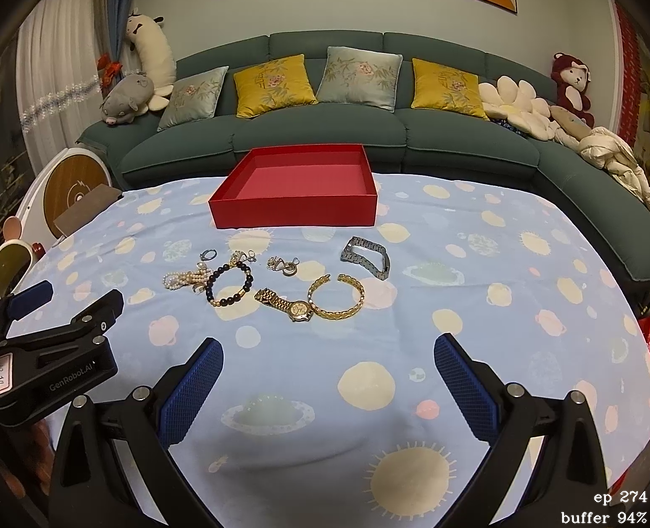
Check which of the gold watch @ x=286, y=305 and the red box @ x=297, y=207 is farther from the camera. the red box
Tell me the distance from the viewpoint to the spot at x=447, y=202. 40.8 centimetres
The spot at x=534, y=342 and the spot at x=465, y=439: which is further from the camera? the spot at x=534, y=342
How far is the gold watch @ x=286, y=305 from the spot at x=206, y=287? 10.3 centimetres
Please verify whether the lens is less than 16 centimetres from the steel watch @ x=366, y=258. no
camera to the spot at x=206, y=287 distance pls 28.3 centimetres
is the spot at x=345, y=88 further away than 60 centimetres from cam yes
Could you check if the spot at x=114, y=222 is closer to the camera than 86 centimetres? yes
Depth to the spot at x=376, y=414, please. 17.6 centimetres
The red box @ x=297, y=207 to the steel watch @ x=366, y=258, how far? 11.7 centimetres
